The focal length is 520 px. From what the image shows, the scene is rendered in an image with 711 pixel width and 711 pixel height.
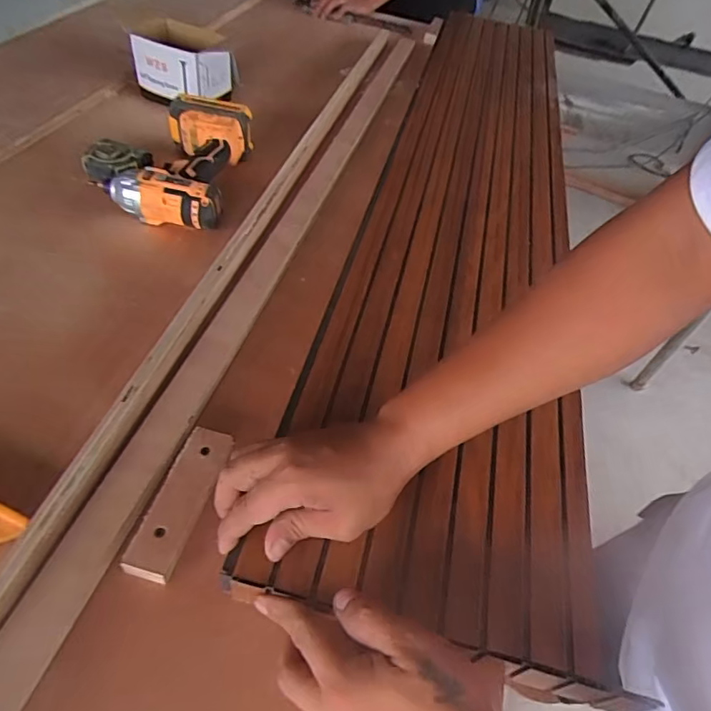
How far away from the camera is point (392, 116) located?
955 millimetres

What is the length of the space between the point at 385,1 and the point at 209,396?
1.294 m

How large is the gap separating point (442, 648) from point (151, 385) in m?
0.323

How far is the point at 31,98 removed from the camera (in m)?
0.819

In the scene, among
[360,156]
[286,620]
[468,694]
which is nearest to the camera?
[468,694]

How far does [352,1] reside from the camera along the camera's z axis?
1291 mm

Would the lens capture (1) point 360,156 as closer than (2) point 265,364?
No

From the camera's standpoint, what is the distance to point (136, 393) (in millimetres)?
460

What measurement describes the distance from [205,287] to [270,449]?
0.255 m

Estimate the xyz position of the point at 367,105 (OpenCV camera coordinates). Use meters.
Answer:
(0.022, -0.460, 0.952)

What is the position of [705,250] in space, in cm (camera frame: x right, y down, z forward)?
(21.8, -6.5, 32.2)

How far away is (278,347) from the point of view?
0.557m

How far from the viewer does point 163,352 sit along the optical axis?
493 mm

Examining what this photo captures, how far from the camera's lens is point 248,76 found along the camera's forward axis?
3.334 feet

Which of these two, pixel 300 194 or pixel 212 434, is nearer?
pixel 212 434

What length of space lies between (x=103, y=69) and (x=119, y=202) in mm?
490

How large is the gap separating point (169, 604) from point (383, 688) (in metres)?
0.178

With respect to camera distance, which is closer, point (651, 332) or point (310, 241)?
point (651, 332)

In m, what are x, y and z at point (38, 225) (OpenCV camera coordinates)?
(-0.383, -0.157, 0.623)

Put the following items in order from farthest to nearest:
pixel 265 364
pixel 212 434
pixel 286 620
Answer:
1. pixel 265 364
2. pixel 212 434
3. pixel 286 620

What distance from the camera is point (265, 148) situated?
35.13 inches

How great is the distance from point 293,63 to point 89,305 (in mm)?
820

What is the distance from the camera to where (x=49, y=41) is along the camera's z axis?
88.9 centimetres
